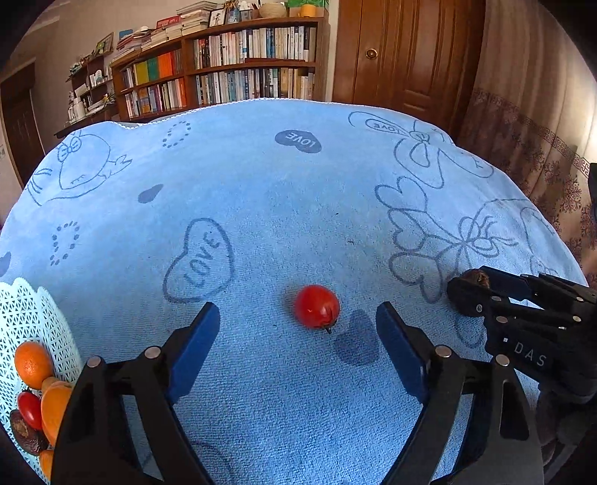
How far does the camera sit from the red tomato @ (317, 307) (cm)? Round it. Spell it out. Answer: Twelve centimetres
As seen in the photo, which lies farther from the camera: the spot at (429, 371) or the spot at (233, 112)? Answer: The spot at (233, 112)
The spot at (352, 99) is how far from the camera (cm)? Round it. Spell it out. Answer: One hundred fourteen centimetres
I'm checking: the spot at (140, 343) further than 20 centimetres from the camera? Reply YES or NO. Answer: NO
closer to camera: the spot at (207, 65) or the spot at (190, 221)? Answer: The spot at (190, 221)
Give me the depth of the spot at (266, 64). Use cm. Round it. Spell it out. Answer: Ninety-two centimetres
